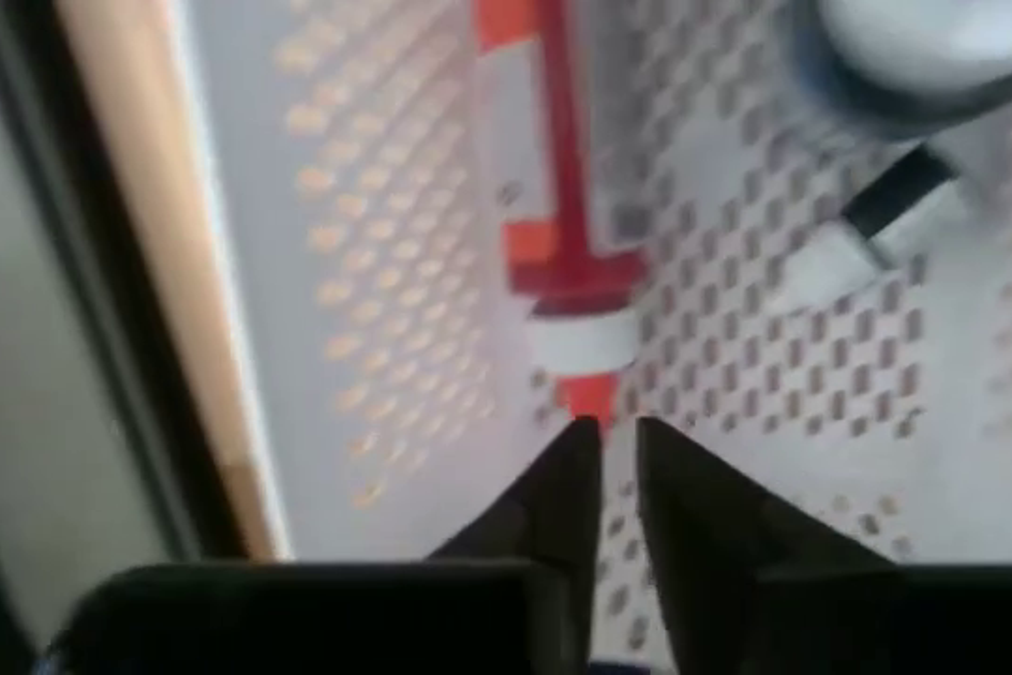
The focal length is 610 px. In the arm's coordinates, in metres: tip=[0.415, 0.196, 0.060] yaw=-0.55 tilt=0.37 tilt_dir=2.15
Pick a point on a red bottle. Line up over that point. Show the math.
Red bottle: at (555, 169)
Spot straight below the gripper: (674, 376)
Offset right in the image: about -0.022 m
Offset up in the image: about 0.051 m
Image right, in the arm's axes = (cos(yaw), sin(yaw)) = (cos(-0.55), sin(-0.55)) = (0.853, -0.523)
Image up, in the arm's axes = (-sin(yaw), cos(yaw)) = (0.523, 0.853)
Move = offset right * image right + offset up * image up = -0.022 * (0.853, -0.523) + 0.051 * (0.523, 0.853) = (0.008, 0.055) m
Target = tip + move = (0.415, 0.196) + (0.008, 0.055) = (0.423, 0.251) m
Distance to move = sqrt(0.008^2 + 0.055^2) = 0.056 m
Lined up before moving (within 0.02 m)? 0.056 >= 0.02, so no
